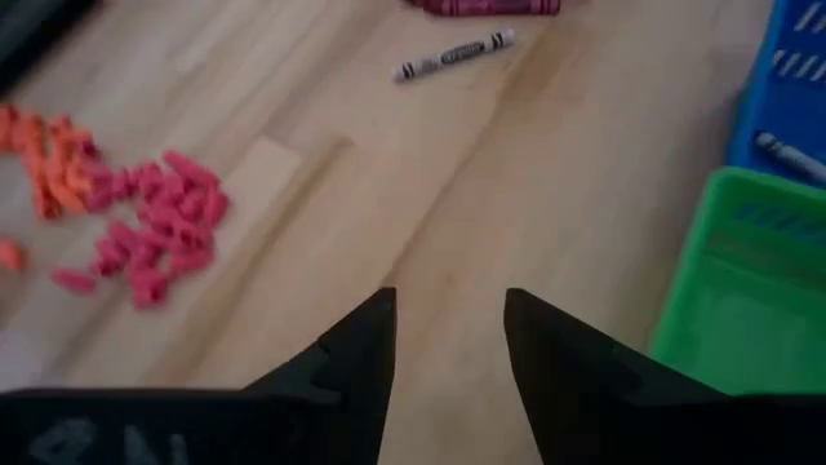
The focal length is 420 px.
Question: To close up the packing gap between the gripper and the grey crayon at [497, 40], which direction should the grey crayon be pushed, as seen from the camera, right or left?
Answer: left

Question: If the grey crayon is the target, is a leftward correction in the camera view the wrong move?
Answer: yes

